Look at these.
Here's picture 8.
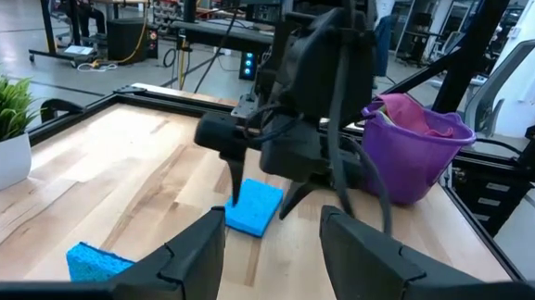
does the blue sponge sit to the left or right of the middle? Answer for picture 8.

left

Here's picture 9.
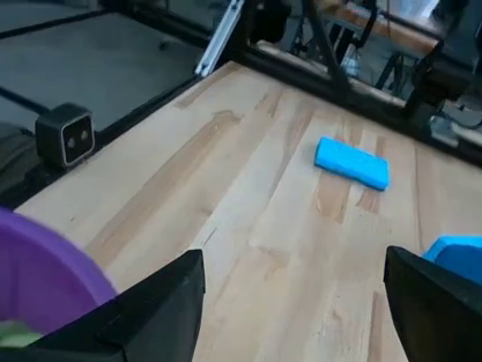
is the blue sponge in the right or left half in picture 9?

right

